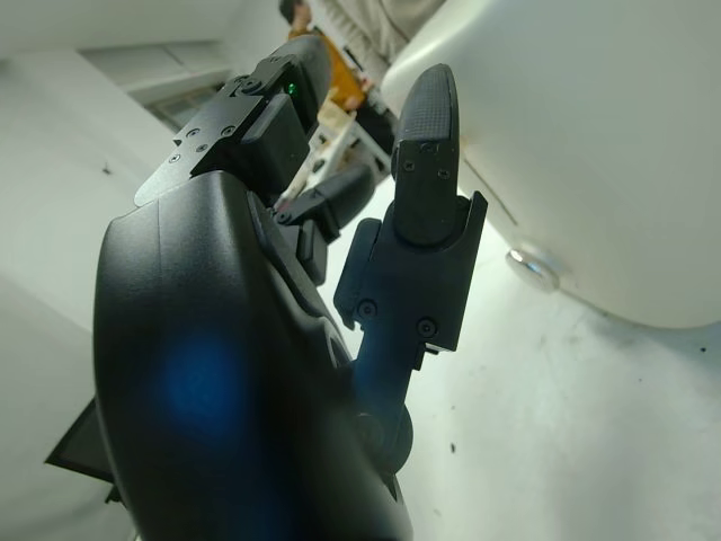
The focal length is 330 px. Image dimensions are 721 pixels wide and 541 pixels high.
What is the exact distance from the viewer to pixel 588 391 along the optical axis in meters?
0.155

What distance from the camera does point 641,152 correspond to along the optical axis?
0.326ft

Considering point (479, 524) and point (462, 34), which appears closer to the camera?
point (462, 34)

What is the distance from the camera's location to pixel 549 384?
0.565 feet

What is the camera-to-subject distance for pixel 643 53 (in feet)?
0.272

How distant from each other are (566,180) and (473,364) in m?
0.139

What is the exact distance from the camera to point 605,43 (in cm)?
8.6

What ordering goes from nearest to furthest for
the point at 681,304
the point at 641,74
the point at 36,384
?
the point at 641,74 → the point at 681,304 → the point at 36,384

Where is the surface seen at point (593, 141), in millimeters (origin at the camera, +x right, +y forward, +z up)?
(77, 105, 38)

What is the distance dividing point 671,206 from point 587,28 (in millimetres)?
62

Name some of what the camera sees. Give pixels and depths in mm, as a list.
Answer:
- small knob (532, 266): 165 mm

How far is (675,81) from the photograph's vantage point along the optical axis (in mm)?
83

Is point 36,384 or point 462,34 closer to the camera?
point 462,34

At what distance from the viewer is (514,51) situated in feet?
0.324

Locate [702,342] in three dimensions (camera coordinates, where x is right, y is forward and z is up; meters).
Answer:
(0.141, 0.131, -0.032)

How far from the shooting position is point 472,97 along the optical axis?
11.9cm

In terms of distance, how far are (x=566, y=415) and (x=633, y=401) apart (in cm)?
2.9

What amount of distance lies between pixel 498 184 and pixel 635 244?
0.179 feet
